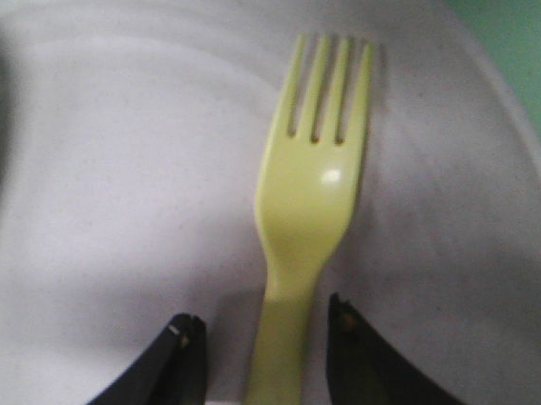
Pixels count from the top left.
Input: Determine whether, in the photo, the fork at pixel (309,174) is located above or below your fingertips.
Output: above
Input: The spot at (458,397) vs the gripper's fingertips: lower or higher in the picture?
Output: lower
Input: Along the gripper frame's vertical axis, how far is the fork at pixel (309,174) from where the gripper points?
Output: 4.0 cm up
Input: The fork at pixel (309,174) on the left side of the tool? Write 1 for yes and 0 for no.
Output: 0
